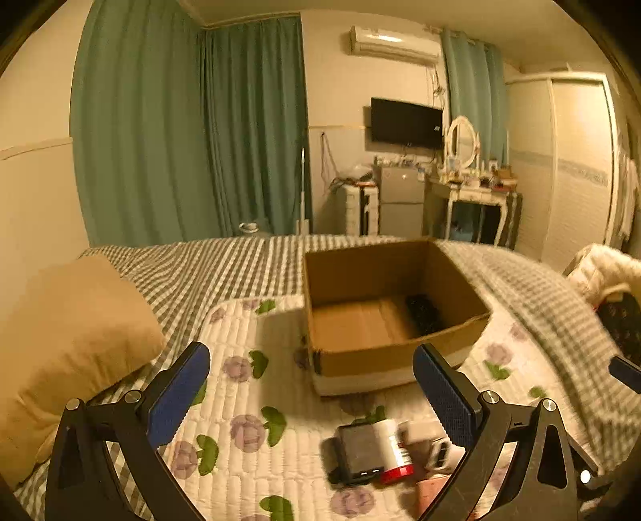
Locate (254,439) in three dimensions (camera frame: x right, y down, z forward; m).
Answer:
(-0.060, 0.177, 0.218)

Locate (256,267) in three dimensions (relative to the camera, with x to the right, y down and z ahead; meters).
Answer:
(-0.114, -0.015, 0.518)

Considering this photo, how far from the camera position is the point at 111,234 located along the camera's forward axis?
0.860 m

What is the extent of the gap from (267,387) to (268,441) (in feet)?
0.246

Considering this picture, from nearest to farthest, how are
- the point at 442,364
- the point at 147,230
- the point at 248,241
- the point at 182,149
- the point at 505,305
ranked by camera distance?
the point at 442,364, the point at 505,305, the point at 248,241, the point at 147,230, the point at 182,149

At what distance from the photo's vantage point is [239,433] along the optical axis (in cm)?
22.1

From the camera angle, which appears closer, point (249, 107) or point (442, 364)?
point (442, 364)

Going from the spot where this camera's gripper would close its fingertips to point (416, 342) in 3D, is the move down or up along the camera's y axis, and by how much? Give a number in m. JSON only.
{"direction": "down", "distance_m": 0.029}

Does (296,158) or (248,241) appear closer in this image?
(248,241)

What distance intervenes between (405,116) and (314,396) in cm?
236.6

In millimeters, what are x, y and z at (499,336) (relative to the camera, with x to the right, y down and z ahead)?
(307, 100, 305)

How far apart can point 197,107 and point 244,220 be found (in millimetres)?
1208

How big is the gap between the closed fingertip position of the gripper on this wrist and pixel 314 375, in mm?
134

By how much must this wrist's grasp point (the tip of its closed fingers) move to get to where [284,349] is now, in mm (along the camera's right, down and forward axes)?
(-36, 72, 208)

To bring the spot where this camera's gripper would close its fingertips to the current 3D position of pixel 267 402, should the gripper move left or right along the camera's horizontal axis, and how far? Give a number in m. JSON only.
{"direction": "left", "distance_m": 0.051}

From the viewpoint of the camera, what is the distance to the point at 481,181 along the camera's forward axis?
6.007 ft

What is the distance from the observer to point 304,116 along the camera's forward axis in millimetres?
1906

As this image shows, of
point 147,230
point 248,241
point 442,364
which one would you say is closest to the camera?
point 442,364

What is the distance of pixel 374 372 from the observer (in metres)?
0.227

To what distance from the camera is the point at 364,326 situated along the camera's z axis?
0.372 metres

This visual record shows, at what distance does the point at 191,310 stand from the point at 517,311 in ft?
1.924

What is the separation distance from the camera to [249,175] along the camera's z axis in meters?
2.144

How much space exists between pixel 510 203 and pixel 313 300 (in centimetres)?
253.8

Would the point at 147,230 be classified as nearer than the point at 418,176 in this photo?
Yes

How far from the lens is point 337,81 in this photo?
5.659 ft

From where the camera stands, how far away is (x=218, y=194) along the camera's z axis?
213.7 centimetres

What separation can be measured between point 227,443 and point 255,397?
7.0 centimetres
